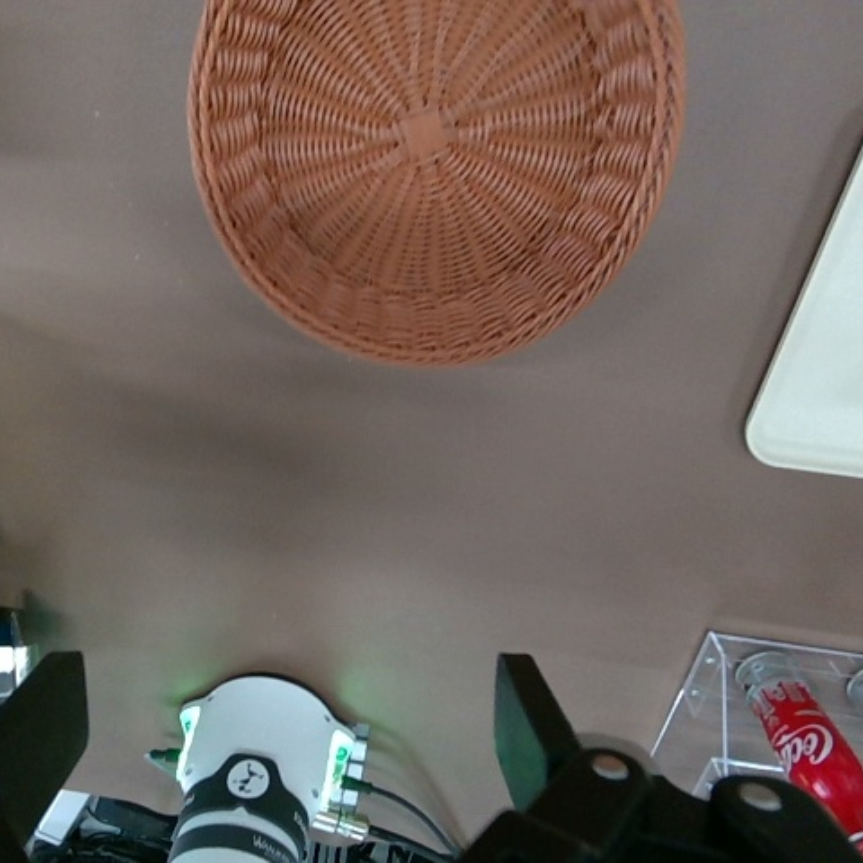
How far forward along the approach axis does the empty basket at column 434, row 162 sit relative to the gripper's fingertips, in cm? 34.0 cm along the approach axis.
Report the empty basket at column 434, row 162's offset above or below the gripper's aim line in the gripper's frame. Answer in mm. It's 186 mm up.
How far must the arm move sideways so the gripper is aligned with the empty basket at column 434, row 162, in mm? 72 mm to the right.
